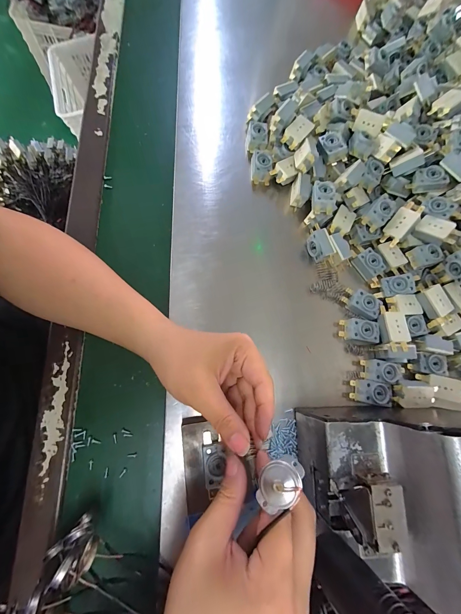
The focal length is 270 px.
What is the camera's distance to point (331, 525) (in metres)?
0.223

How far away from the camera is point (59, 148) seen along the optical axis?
799 mm

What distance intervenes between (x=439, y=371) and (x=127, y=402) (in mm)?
380

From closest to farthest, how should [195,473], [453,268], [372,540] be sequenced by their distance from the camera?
[372,540] < [195,473] < [453,268]

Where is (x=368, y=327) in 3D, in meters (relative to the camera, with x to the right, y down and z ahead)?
(0.171, 0.026, 0.329)

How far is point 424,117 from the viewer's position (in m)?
0.386

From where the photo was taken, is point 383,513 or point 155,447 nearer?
point 383,513

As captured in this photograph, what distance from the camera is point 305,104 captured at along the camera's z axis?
0.395 meters

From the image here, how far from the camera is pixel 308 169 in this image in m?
0.359

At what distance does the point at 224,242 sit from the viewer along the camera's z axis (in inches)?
13.93

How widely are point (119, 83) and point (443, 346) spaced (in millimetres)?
617

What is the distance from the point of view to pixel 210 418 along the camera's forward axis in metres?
0.211

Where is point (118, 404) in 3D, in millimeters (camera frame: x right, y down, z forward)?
(-130, 113, 308)

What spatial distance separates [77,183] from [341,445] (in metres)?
0.515

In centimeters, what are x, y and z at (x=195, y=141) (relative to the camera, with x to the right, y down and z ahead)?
(-5.1, -24.3, 39.0)

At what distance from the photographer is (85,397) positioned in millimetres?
306

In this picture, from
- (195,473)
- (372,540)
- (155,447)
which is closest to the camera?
(372,540)

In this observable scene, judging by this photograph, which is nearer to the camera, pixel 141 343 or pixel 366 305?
pixel 141 343

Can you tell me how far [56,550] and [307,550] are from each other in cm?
23.3

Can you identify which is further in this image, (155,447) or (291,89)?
(291,89)

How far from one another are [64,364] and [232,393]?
0.671 feet

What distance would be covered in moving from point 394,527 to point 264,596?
0.387 ft

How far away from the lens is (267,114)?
15.54 inches
